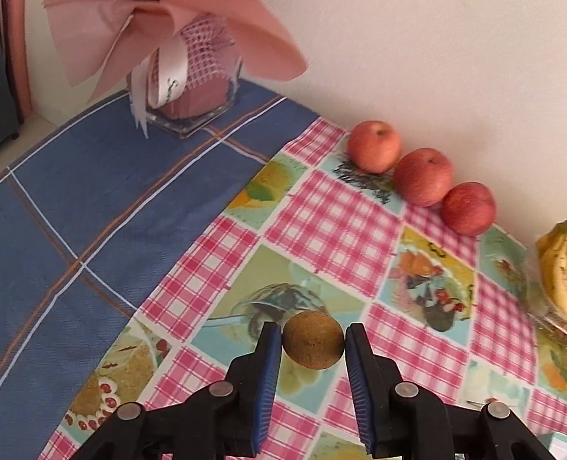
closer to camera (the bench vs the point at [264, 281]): not in this picture
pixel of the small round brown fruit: [313, 339]
